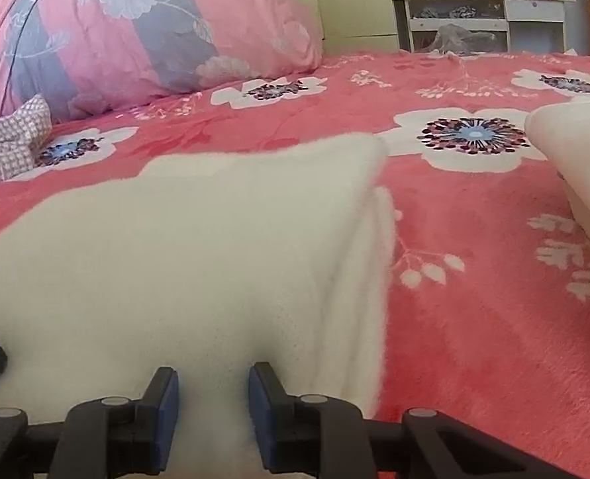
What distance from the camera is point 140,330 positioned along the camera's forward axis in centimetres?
15.7

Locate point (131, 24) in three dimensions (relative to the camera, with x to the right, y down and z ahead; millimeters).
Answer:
(-316, -446, 909)

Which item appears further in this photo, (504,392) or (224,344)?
(504,392)

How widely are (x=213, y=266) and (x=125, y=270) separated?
1.44 inches

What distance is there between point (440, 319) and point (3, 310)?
0.20m

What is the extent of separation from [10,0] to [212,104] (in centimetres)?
50.7

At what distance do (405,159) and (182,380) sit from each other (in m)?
0.39

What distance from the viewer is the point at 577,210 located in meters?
0.31

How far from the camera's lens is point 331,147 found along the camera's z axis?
27.5cm

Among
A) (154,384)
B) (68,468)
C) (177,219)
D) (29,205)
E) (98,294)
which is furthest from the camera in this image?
(29,205)

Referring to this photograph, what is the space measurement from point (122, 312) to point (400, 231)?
0.21m

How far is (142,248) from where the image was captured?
19.2 centimetres

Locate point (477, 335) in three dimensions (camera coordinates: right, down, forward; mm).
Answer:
(86, 43, 219)

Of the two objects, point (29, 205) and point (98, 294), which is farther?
point (29, 205)

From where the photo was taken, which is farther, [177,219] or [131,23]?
[131,23]

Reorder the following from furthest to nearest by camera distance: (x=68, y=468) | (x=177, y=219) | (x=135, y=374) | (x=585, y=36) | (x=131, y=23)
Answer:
(x=585, y=36), (x=131, y=23), (x=177, y=219), (x=135, y=374), (x=68, y=468)

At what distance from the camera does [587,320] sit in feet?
0.70

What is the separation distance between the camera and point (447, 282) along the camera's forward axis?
0.870 feet

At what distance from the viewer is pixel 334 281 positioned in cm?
17.7

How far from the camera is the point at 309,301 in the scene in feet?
0.53

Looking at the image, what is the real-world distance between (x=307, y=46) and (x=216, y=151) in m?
0.59

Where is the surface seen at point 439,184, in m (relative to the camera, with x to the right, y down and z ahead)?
(0.123, -0.046, 0.407)

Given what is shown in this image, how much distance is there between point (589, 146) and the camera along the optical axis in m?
0.19
